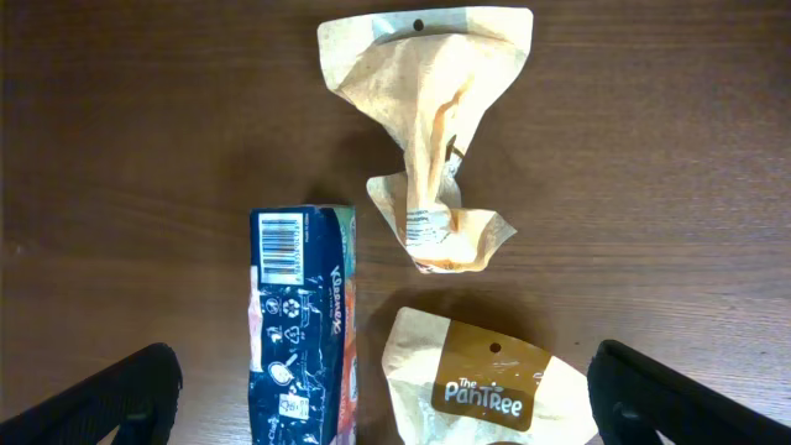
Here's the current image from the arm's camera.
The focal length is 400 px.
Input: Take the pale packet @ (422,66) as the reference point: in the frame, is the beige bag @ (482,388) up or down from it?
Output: Down.
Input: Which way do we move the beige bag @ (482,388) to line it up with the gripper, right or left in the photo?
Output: Left.
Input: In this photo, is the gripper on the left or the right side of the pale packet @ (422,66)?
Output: Left.
